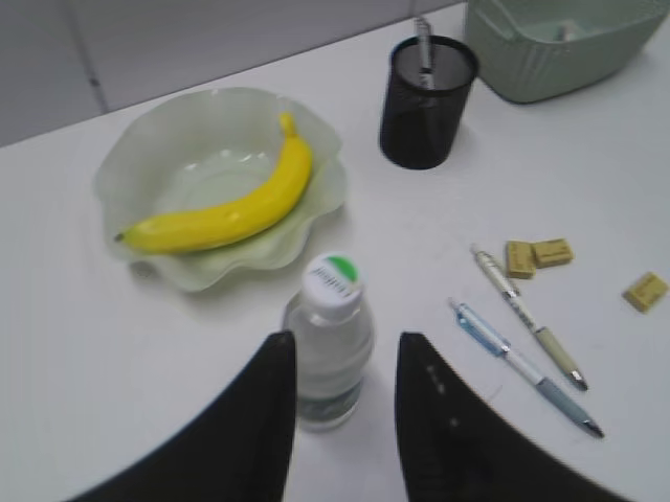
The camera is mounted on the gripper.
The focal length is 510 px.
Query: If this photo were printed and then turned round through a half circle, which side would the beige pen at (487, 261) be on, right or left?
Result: Left
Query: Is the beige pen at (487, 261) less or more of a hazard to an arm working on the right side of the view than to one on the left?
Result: More
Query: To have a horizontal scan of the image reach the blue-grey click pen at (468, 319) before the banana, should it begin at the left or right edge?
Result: Right
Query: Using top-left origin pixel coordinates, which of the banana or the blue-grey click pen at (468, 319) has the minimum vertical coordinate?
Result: The banana
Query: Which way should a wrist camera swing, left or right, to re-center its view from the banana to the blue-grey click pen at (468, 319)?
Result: Right
